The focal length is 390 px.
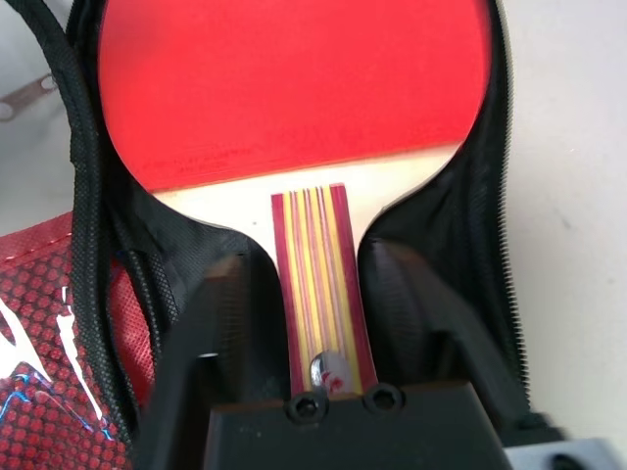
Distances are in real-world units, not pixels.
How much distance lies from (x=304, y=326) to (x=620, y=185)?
12.7cm

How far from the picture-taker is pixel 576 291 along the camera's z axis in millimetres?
133

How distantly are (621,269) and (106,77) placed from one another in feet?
0.61

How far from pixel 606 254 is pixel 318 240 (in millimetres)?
105

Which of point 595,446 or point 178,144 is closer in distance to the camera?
point 595,446

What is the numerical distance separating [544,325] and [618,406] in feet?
0.11

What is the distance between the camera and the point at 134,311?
0.412 ft

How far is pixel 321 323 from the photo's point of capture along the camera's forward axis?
10.2 cm

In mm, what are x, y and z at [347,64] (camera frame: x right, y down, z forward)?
(13, -54, 122)

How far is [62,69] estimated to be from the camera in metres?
0.14

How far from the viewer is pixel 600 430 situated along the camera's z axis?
0.12 metres

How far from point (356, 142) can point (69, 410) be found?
124 millimetres

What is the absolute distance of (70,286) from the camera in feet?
0.41

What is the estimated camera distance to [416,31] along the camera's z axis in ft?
0.41

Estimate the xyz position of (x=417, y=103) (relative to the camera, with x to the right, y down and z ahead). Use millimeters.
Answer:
(35, -42, 123)

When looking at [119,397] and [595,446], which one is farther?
[119,397]

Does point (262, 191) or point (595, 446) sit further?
point (262, 191)

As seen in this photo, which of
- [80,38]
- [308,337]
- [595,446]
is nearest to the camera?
[595,446]

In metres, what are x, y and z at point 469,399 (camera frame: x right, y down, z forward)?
(0.027, 0.027, 0.063)

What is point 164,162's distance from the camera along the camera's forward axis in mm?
118

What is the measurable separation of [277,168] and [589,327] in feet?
0.39

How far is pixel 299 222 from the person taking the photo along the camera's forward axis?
111 mm

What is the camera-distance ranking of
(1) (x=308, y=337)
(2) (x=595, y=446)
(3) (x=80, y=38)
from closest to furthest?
1. (2) (x=595, y=446)
2. (1) (x=308, y=337)
3. (3) (x=80, y=38)
